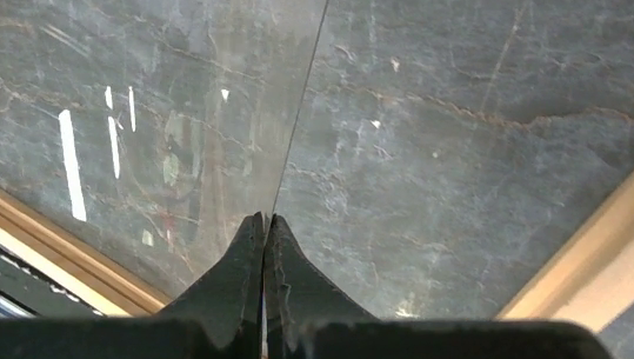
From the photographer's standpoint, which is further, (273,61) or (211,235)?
(211,235)

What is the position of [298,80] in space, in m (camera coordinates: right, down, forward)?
(-0.008, -0.039, 0.199)

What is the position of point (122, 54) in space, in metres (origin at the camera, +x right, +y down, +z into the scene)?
(-0.088, -0.057, 0.222)

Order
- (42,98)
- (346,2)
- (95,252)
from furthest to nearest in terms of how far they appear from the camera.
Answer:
(95,252) → (42,98) → (346,2)

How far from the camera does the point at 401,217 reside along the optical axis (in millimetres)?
212

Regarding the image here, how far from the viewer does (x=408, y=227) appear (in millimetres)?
213

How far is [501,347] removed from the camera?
0.111 ft

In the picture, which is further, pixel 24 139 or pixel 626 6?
pixel 24 139

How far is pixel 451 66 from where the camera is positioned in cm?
17.7

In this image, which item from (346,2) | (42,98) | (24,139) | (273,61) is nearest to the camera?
(346,2)

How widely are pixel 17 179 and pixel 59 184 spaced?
1.41 inches

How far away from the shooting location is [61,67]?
0.24m

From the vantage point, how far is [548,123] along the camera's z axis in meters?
0.18

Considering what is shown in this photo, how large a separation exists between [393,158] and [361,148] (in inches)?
0.51

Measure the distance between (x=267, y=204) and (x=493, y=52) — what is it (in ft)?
0.38

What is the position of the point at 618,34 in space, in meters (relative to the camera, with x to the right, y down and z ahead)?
(0.089, -0.043, 0.157)

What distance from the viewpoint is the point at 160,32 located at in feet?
0.69

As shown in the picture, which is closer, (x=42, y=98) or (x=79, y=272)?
(x=42, y=98)

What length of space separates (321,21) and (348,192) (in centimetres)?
7.0

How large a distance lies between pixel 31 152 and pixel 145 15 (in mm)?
125

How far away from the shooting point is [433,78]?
0.18 metres

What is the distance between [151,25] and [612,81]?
172mm

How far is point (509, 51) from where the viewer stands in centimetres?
16.9
